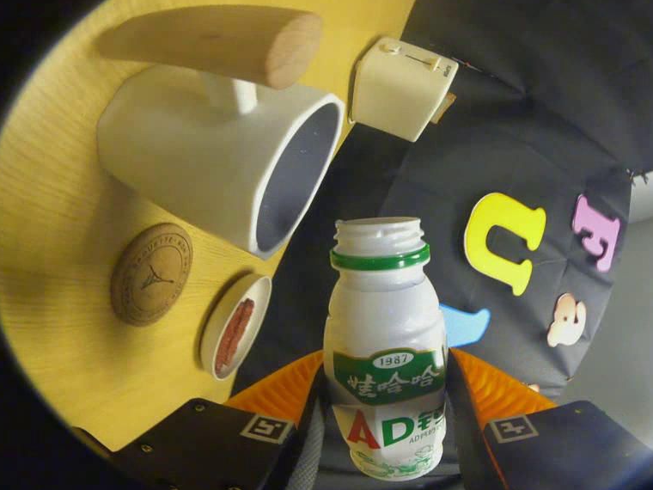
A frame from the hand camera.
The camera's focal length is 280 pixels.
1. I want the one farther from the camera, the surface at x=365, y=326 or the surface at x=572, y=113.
The surface at x=572, y=113 is more distant.
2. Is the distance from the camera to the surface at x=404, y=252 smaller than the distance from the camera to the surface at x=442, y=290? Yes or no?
Yes.
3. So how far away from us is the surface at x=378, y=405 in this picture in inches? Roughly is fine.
Somewhere near 4 inches.
